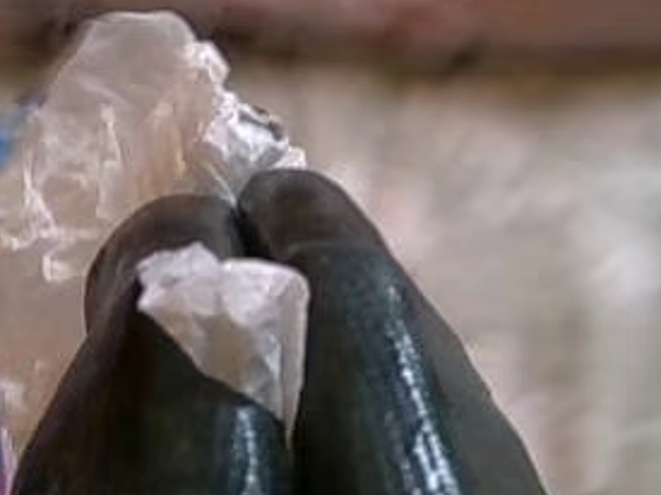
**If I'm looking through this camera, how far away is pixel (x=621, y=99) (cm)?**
42.5

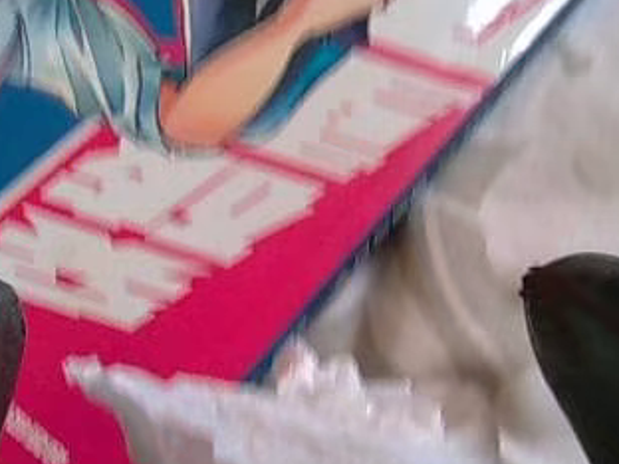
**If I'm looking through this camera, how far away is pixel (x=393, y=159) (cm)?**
15.7

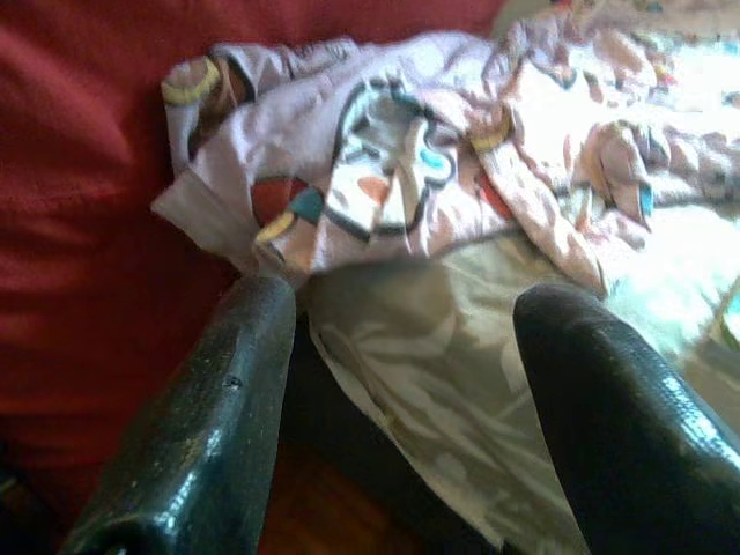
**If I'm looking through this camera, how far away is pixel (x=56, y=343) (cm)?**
47.7

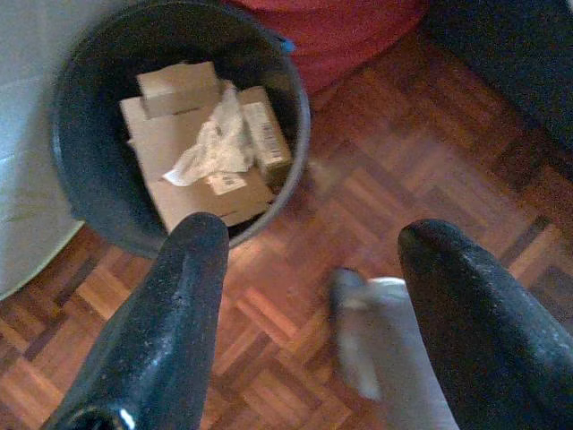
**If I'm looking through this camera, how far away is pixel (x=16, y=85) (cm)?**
38.9

